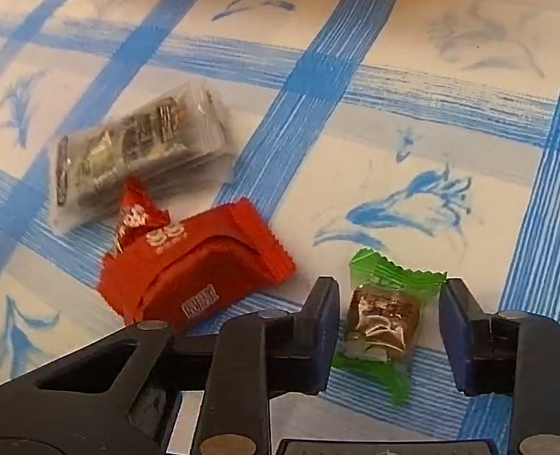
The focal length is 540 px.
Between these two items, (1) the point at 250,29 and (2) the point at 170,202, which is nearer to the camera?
(2) the point at 170,202

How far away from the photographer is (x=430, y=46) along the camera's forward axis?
223 millimetres

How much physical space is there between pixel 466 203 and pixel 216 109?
119 millimetres

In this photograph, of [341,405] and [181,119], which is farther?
[181,119]

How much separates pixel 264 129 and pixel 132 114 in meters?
0.058

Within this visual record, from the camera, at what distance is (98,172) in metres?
0.216

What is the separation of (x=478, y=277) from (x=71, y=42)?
0.900 feet

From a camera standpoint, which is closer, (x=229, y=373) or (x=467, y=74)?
(x=229, y=373)

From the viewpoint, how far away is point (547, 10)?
213mm

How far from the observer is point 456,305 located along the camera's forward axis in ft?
0.365

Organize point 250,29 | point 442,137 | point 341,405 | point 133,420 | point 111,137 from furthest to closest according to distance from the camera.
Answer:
1. point 250,29
2. point 111,137
3. point 442,137
4. point 341,405
5. point 133,420

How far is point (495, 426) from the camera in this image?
0.478 feet

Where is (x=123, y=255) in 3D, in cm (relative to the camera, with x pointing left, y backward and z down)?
(5.6, -19.0, 1.1)

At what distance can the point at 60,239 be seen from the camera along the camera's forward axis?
0.234m

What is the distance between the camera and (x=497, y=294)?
0.165m

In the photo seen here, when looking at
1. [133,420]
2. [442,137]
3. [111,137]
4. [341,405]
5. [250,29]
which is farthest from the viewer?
[250,29]

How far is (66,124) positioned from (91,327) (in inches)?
4.71

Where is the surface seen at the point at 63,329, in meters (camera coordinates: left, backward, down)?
(0.090, -0.210, 0.043)

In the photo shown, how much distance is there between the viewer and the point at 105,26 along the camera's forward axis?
1.008 ft

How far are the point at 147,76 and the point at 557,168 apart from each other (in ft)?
0.660

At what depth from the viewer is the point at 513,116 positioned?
7.62 inches

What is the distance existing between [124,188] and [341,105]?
0.313 ft

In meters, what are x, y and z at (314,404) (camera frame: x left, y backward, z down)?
(-0.009, -0.167, 0.056)
